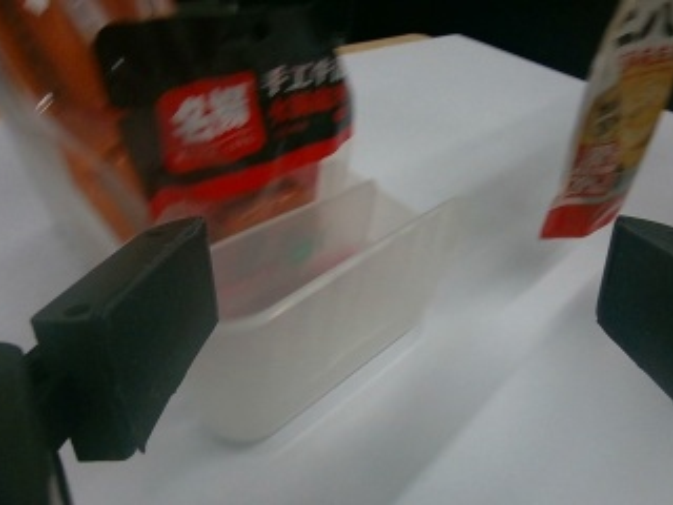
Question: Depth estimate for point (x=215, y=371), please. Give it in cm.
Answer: 15.1cm

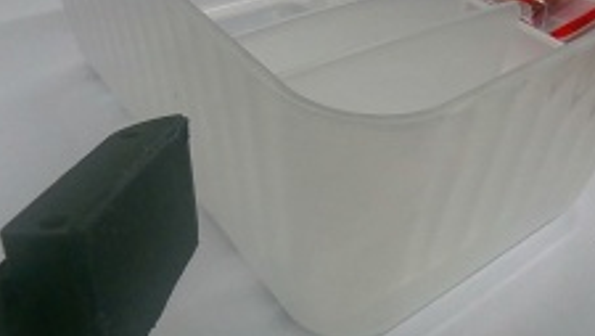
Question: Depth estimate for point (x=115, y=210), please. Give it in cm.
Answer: 7.8cm

